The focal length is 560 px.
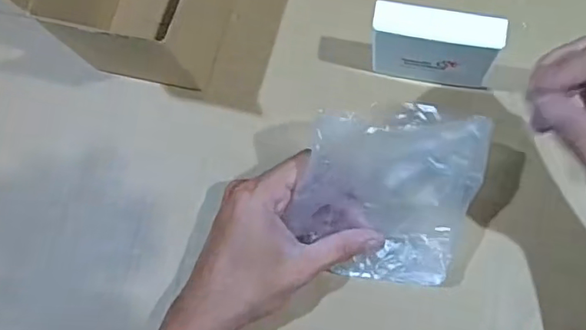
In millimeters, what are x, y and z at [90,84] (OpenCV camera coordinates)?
(-159, -65, 462)

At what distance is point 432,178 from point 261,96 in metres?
0.158

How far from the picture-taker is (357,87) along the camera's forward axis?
44.6cm

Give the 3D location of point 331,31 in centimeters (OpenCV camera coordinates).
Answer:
(3.1, -10.8, 44.4)

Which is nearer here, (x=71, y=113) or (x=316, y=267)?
(x=316, y=267)

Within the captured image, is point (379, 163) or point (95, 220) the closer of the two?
point (379, 163)

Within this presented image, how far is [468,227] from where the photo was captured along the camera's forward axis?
1.322 feet

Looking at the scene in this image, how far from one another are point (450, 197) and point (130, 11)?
0.301 m

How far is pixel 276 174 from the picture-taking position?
35.8 cm

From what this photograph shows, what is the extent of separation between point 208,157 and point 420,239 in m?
0.174

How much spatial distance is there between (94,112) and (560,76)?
348 millimetres

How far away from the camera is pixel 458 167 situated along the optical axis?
0.340 m

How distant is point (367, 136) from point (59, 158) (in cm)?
25.0

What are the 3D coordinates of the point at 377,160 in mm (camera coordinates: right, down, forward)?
(55, -3, 360)

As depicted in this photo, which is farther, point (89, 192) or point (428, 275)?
point (89, 192)

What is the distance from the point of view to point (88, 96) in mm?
460

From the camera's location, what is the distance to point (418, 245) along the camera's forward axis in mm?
375

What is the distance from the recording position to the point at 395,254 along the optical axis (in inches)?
15.02

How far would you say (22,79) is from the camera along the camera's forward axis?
1.520 ft

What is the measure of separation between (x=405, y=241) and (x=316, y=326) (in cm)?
9.1

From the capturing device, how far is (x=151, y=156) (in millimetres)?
447
